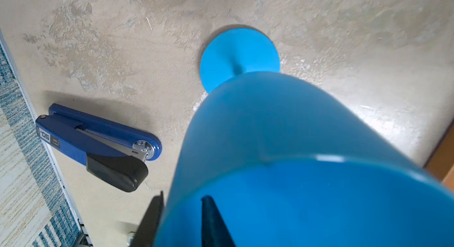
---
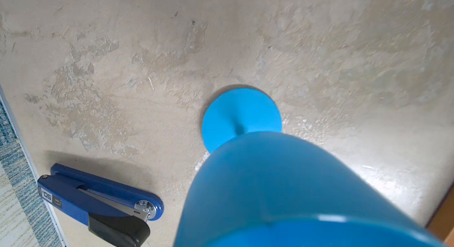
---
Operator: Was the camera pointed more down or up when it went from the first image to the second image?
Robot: Up.
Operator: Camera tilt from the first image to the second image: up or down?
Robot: Up.
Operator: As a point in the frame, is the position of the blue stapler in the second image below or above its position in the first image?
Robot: Below.
